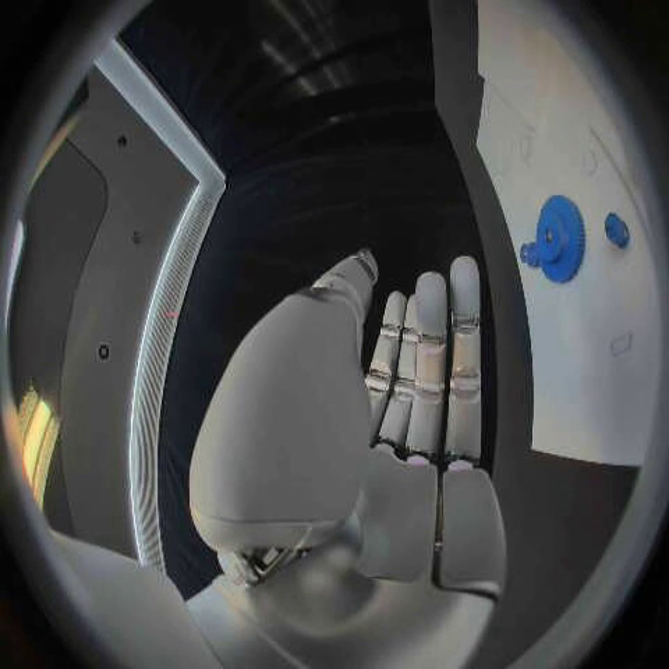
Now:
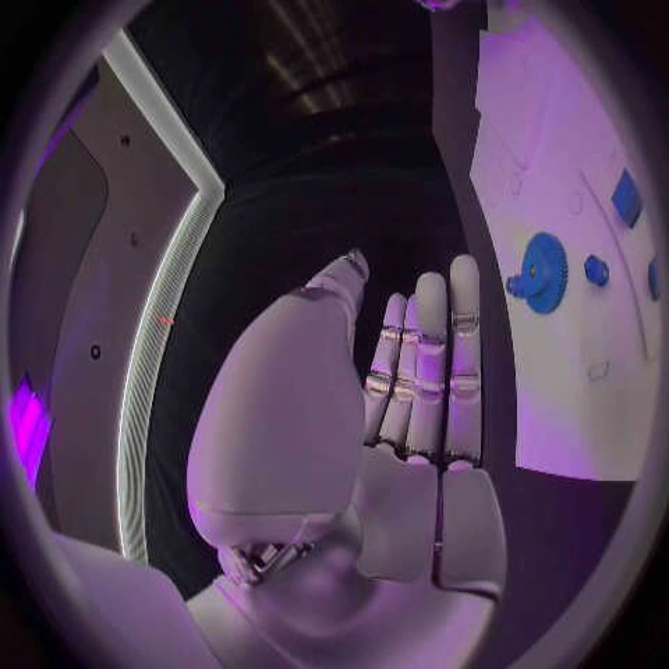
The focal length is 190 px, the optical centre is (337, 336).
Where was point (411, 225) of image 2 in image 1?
[417, 202]
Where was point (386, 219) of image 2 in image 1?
[391, 198]
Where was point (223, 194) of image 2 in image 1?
[224, 185]
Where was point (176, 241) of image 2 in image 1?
[179, 236]
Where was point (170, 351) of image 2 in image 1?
[178, 346]
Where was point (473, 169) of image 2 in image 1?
[479, 138]
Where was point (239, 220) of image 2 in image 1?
[241, 210]
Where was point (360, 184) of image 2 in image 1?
[362, 164]
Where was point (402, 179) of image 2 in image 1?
[405, 156]
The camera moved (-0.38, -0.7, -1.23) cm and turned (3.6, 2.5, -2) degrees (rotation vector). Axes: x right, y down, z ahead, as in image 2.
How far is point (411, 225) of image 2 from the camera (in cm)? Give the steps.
Same point in image 1: (417, 202)
Lens distortion: too large to triangulate
Depth ~ 68.7 cm
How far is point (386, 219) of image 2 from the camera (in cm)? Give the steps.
Same point in image 1: (391, 198)
Lens distortion: too large to triangulate
Depth ~ 73.0 cm
